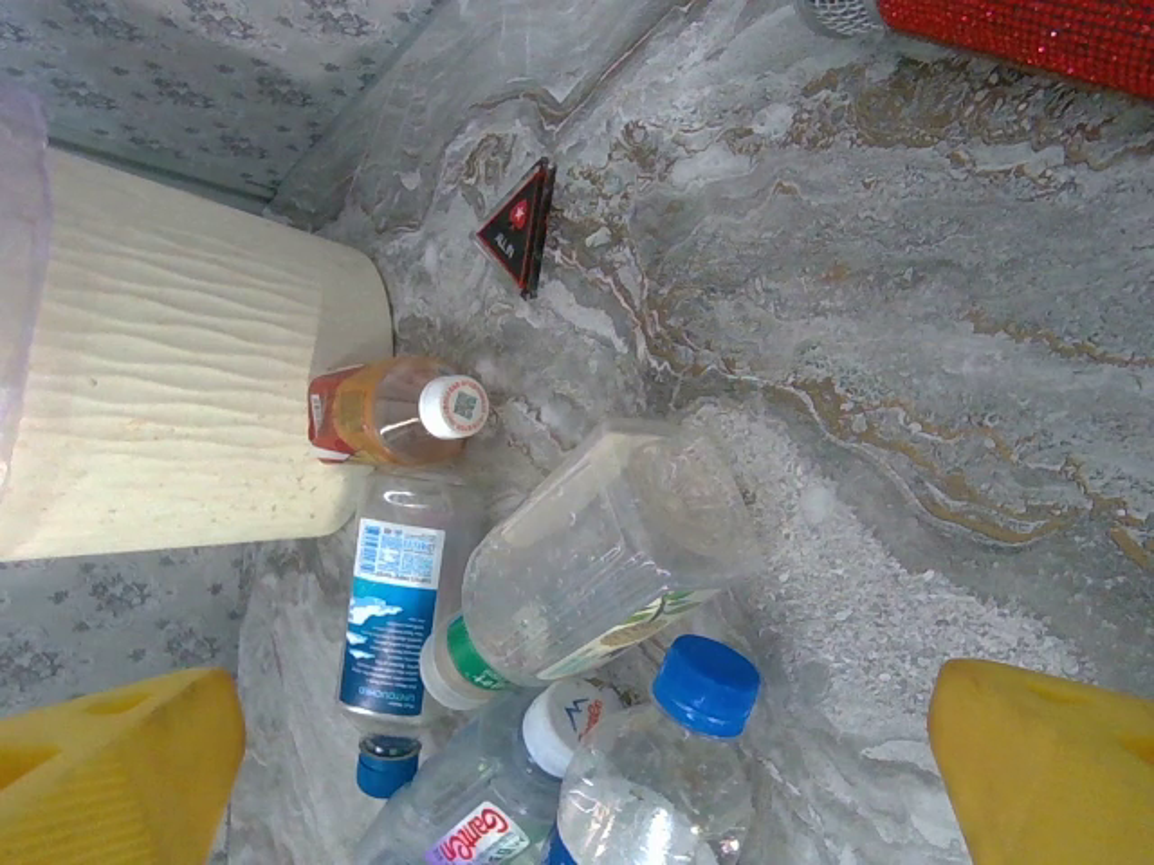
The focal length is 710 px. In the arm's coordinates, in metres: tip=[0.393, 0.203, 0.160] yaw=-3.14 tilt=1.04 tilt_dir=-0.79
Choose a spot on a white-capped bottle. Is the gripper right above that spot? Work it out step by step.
White-capped bottle: pixel (482, 820)
Spot straight below the gripper: (1002, 636)
Offset right in the image ≈ -0.170 m
Offset up in the image ≈ -0.070 m
Image right, in the arm's axes = (cos(yaw), sin(yaw)) = (cos(-3.14), sin(-3.14)) = (-1.000, -0.002)
Image up, in the arm's axes = (-sin(yaw), cos(yaw)) = (0.002, -1.000)
Move = offset right × image right + offset up × image up = -0.170 × (-1.000, -0.002) + (-0.070) × (0.002, -1.000) = (0.170, 0.070) m
Target = tip + move = (0.393, 0.203) + (0.170, 0.070) = (0.563, 0.273) m
Length of the move = √(0.170² + 0.070²) = 0.184 m
Lined up (within 0.02 m)? 0.184 ≥ 0.02, so no
